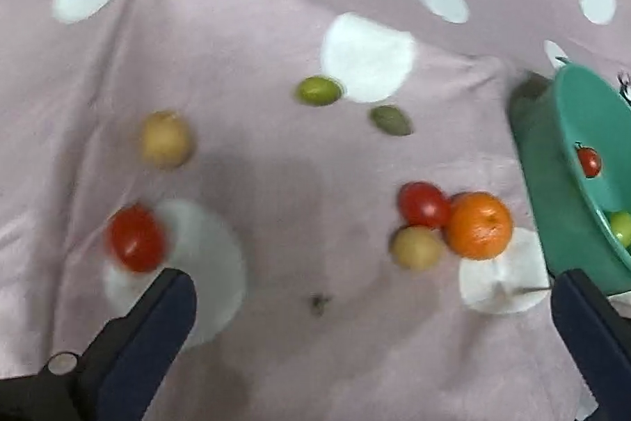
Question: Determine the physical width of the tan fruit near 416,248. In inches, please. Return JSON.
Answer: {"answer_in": 1.2}

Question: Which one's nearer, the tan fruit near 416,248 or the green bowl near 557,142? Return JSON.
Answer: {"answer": "tan fruit"}

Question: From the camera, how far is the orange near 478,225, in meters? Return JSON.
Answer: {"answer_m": 0.252}

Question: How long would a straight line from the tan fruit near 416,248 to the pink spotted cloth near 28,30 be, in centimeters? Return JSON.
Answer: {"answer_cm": 26.1}

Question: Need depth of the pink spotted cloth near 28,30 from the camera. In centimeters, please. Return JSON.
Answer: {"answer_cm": 17.7}

